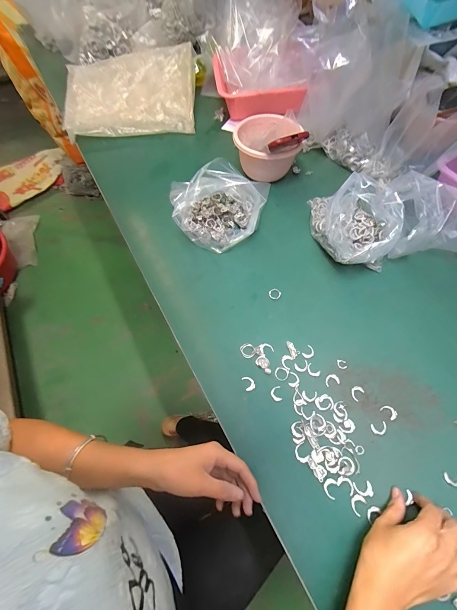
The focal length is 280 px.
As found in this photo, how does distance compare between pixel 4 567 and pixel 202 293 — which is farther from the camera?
pixel 202 293

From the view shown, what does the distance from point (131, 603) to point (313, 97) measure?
0.843 m

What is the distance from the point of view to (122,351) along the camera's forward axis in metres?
1.208

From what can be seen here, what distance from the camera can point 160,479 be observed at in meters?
0.310

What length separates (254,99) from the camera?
27.04 inches

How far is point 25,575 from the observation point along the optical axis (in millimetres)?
170

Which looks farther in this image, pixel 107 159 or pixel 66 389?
pixel 66 389

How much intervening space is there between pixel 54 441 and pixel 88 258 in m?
1.211

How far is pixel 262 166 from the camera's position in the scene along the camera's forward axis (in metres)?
0.610

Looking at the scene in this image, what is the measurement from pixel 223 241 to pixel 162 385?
0.814 meters

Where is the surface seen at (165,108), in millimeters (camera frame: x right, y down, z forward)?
(-162, -505, 720)

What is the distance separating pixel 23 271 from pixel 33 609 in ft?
4.992

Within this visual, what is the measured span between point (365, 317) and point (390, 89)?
523 mm

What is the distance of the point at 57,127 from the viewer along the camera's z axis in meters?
1.354

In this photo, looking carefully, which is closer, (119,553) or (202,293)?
(119,553)

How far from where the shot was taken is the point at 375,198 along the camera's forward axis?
1.559 ft

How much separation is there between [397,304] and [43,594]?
549mm

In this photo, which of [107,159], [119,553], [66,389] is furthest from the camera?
[66,389]

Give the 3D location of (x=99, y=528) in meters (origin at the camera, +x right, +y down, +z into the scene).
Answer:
(-0.099, 0.172, 0.215)

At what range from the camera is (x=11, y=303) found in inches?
49.89

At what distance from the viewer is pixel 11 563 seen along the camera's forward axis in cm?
16.9

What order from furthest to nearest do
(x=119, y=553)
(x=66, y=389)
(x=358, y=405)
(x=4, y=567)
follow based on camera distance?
(x=66, y=389), (x=358, y=405), (x=119, y=553), (x=4, y=567)

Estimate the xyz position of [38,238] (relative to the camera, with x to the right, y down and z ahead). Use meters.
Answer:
(-1.005, -0.349, 1.468)
